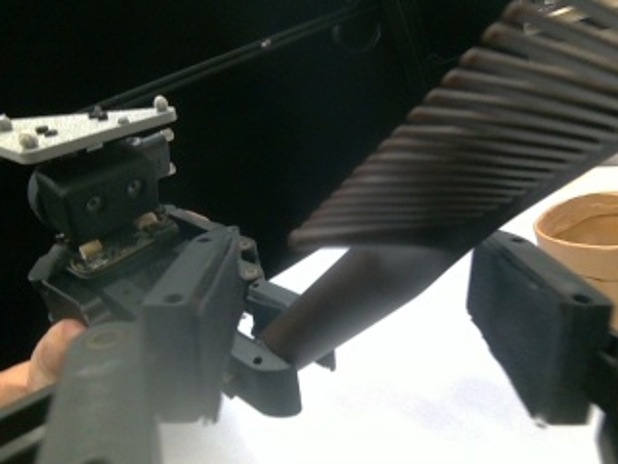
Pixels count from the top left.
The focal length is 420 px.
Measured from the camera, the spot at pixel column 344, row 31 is 49.8 in away.
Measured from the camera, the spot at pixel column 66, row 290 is 6.4 in away.
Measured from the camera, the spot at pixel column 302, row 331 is 4.6 in away.
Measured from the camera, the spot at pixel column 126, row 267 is 6.9 in away.
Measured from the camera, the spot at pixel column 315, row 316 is 4.4 in away.
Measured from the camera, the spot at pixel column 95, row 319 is 6.1 in away.
